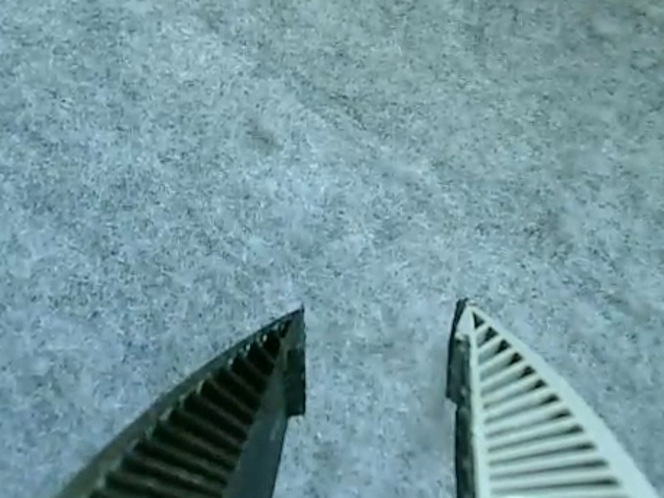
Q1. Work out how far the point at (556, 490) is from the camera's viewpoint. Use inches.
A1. 3.1 inches.

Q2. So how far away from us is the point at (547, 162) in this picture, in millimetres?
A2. 206 millimetres.

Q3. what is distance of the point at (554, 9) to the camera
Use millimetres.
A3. 231 millimetres.

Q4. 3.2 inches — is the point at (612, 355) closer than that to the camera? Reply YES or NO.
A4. NO.

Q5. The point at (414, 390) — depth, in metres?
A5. 0.174 metres.

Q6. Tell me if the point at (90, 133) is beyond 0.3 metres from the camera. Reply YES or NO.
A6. NO.

